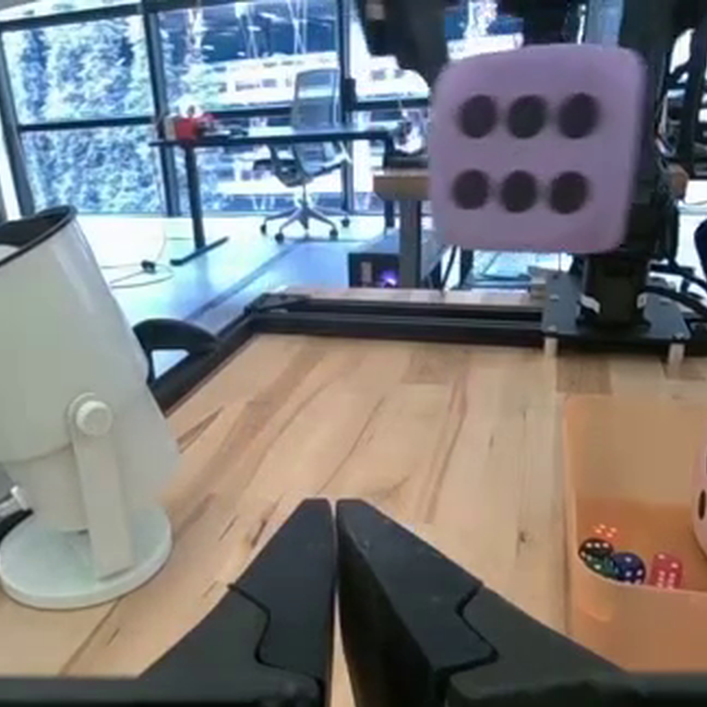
the purple die at [540, 123] measured width (centimeters)	7.9
less depth (the white lamp at [5, 317] vs the purple die at [540, 123])	purple die
